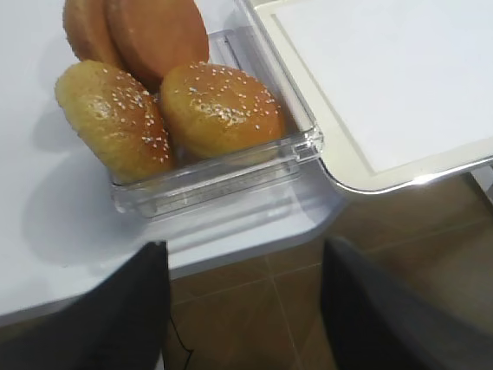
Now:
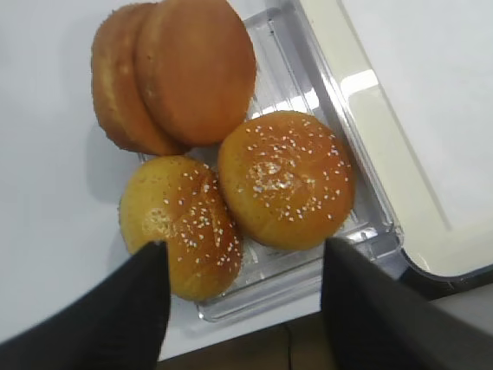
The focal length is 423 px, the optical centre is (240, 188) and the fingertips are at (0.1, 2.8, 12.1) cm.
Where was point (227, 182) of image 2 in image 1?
[166, 90]
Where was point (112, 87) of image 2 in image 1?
out of view
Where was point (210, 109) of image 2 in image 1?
[163, 50]
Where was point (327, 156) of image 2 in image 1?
[260, 92]
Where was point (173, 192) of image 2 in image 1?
[114, 70]
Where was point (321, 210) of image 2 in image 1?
[250, 119]
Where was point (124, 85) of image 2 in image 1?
out of view
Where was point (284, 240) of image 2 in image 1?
[213, 138]
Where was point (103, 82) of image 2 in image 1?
out of view
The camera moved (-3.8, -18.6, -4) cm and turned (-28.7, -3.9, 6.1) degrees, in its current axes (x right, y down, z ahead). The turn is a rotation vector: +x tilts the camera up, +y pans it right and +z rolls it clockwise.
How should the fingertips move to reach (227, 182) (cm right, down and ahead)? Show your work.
Same point in image 1: (166, 90)
Lens distortion: small
Corrected for the turn = (166, 90) rotated by (28.7, 3.9, -6.1) degrees = (152, -175)
Disparity in y = -175 - 182 = -357 px
Pixels from centre = -175 - 188 = -363 px
Depth = (focal length * move down - pixels from centre * move ahead) / disparity = (423 * (-18.6) - (-363) * (-4)) / (-357) = (-7867.8 - 1452) / (-357) = -9319.8 / (-357) = 26.1 cm
Right of the camera = (x - centre x) * depth / focal length = (227 - 240) * 26.1 / 423 = -0.8 cm
Down from the camera = (y - centre y) * depth / focal length = (182 - 188) * 26.1 / 423 = -0.4 cm
From the fingertips = (right, down, depth) - fingertips = (-0.8, -0.4, 26.1) - (0.1, 2.8, 12.1) = (-0.9, -3.2, 14.0) cm
Would the fingertips close on that exact spot? no
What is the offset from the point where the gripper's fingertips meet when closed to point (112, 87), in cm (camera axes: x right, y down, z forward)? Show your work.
Same point in image 1: out of view, so can't triangulate
Depth ~ 23.6 cm
Right of the camera = (x - centre x) * depth / focal length = (112 - 240) * 23.6 / 423 = -7.1 cm
Down from the camera = (y - centre y) * depth / focal length = (87 - 188) * 23.6 / 423 = -5.6 cm
From the fingertips = (right, down, depth) - fingertips = (-7.1, -5.6, 23.6) - (0.1, 2.8, 12.1) = (-7.2, -8.4, 11.5) cm
Would the fingertips close on that exact spot? no
